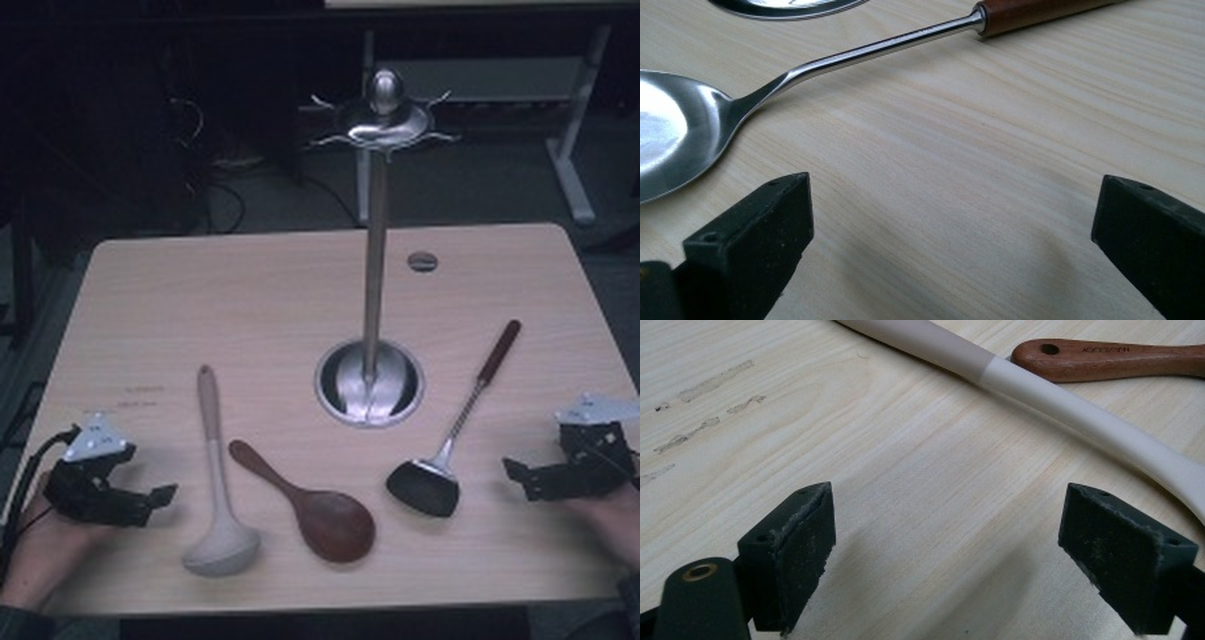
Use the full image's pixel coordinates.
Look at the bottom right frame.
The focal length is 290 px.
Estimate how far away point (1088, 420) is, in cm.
12.4
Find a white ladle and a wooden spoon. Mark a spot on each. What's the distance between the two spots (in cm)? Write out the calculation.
White ladle: pixel (1067, 407), depth: about 12.6 cm
Wooden spoon: pixel (1120, 360), depth: about 14.4 cm
Difference across the image: about 4.6 cm
Depth difference = 14.4 - 12.6 = 1.8 cm
Straight-line distance = sqrt(difference across the image^2 + depth difference^2) = sqrt(4.6^2 + 1.8^2) = 4.9 cm
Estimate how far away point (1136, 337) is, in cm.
17.3
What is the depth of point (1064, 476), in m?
0.128
